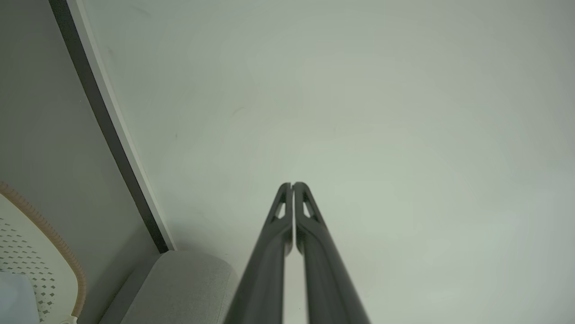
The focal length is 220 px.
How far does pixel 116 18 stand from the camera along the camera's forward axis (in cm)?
44.1

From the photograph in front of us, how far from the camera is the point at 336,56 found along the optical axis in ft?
1.570

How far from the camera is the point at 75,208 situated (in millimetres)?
498

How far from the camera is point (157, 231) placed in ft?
2.533

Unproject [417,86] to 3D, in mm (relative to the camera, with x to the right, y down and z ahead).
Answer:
(306, -201, 506)

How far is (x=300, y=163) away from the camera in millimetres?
622

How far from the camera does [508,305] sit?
100.4 cm

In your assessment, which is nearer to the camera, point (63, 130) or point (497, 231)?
point (63, 130)

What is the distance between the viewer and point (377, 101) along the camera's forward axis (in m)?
0.529

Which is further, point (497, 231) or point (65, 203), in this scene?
point (497, 231)

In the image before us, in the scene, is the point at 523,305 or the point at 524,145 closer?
the point at 524,145

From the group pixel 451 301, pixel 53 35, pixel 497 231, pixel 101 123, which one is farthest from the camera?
pixel 451 301

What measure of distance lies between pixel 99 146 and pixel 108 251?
29.4 cm

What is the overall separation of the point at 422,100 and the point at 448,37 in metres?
0.137

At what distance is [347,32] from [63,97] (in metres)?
0.640

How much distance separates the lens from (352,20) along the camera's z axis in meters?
0.443

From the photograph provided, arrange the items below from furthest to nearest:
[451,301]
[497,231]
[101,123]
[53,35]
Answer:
[451,301] → [497,231] → [101,123] → [53,35]

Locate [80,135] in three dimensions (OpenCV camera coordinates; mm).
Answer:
(-500, -88, 509)

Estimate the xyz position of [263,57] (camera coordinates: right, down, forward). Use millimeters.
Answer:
(-53, -253, 482)

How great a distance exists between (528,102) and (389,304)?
944 mm

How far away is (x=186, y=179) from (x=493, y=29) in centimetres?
84.0

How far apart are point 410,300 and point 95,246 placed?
1.222 m

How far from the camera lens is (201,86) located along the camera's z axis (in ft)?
1.691
